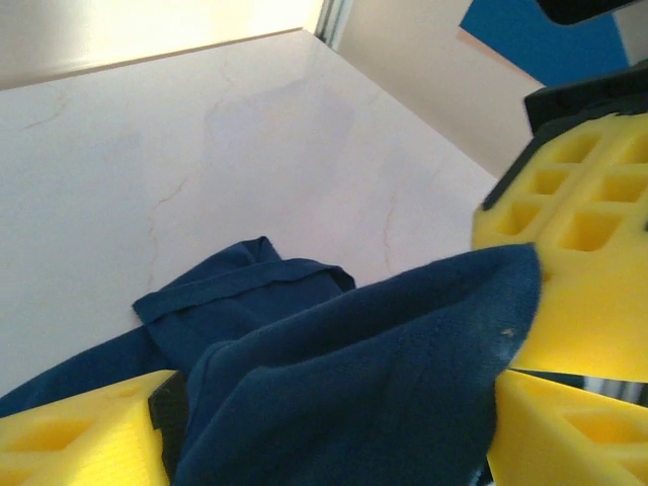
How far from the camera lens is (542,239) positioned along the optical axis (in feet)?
0.288

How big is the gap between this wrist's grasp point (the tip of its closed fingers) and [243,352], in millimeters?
32

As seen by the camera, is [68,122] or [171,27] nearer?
[68,122]

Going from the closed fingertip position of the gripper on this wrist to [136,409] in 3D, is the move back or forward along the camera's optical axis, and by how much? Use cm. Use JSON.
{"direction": "back", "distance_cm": 2.1}

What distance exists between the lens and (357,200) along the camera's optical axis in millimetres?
512

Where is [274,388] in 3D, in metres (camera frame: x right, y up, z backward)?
(-0.012, -0.034, -0.092)

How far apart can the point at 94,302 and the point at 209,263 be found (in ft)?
0.335

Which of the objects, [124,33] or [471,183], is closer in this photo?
[124,33]

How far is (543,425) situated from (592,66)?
64.3 centimetres

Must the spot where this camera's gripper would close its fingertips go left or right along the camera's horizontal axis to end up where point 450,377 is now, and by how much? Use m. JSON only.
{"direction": "right", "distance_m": 0.023}

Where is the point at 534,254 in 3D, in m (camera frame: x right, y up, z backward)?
(0.044, -0.003, -0.083)

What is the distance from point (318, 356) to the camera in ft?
0.339

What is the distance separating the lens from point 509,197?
4.15 inches

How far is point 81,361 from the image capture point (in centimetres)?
29.4

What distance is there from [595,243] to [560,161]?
0.101 feet

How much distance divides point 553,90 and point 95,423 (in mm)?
154

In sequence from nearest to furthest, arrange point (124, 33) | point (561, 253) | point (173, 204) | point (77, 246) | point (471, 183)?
point (561, 253), point (77, 246), point (173, 204), point (124, 33), point (471, 183)

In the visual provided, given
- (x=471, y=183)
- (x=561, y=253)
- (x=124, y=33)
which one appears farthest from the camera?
(x=471, y=183)

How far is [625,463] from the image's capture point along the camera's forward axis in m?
0.056

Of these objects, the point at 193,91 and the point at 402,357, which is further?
the point at 193,91

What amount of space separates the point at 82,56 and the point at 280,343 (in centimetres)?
55.1

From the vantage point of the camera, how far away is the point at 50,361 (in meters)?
0.305

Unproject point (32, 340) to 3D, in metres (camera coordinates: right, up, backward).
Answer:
(-0.230, -0.077, -0.311)

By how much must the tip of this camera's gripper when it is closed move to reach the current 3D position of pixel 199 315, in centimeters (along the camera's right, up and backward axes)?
(-10.6, -2.7, -24.1)

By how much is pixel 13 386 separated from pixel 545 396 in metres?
0.354

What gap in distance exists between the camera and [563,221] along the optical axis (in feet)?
0.287

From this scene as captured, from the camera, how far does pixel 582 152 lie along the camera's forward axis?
10.2 centimetres
